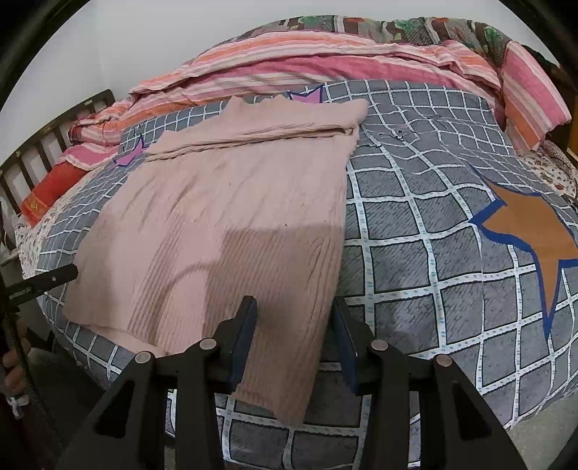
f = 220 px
Question: How far is the surface at 347,293 to the surface at 275,133 (m)?
Answer: about 0.238 m

Question: camera to the surface at 478,183 distance pls
In m, please.
Answer: about 0.142 m

Question: What is the depth value of the surface at 167,211 (m)?
Answer: about 0.183 m

Question: which is deeper the surface at 119,176 or the surface at 347,293
Answer: the surface at 119,176

Question: Between the surface at 284,69 and the surface at 167,211, what's the distance (m)?
Answer: about 0.422 m

Question: the surface at 284,69 or the surface at 275,133 nearer to camera
Answer: the surface at 275,133

